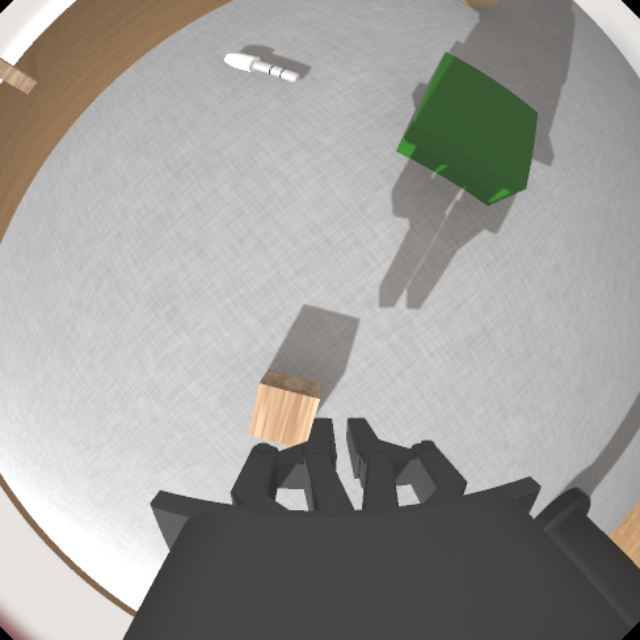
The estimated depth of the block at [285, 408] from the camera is 4.4 in.
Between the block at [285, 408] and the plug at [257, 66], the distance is 7.1 in.
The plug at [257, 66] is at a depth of 4.1 in.
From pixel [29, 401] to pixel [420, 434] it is 12.4 in.
